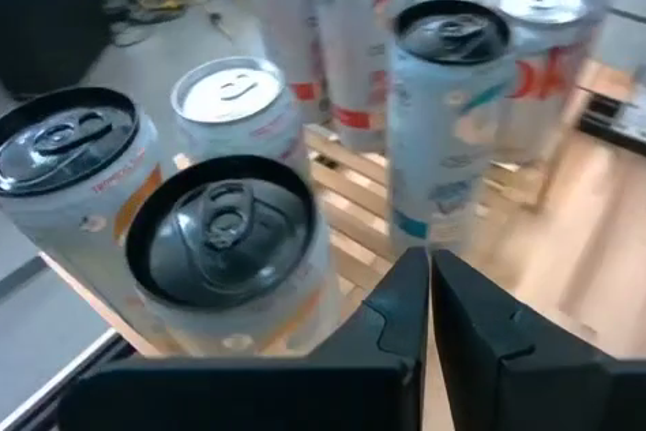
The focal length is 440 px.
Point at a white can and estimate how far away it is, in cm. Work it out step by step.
Location: (237, 111)
Opposite edges: (171, 102), (301, 120)
Apparent span = sqrt((301 - 171)**2 + (120 - 102)**2) = 131 px
True span ~ 6.3 cm
Distance = focal length * true span / apparent span = 440 * 6.3 / 131 = 21.2 cm
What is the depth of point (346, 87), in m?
0.312
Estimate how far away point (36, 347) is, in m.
1.279
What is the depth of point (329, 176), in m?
0.348
